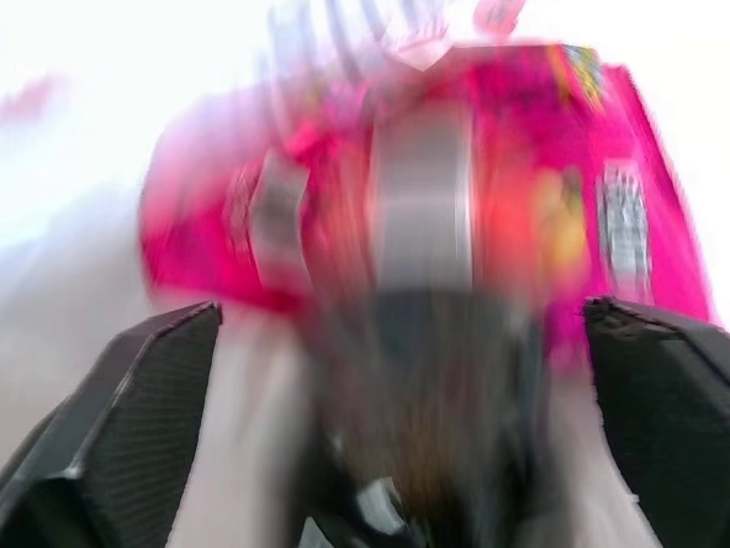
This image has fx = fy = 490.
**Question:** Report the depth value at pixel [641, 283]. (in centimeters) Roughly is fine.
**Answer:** 10 cm

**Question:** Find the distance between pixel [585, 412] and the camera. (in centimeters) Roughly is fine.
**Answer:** 9 cm

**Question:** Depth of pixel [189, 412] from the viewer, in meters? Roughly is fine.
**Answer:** 0.08 m

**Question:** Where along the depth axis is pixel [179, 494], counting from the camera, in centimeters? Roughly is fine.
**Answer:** 8 cm

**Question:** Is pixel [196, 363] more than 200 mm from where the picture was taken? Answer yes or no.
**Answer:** No

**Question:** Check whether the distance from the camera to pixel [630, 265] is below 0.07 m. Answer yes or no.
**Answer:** No

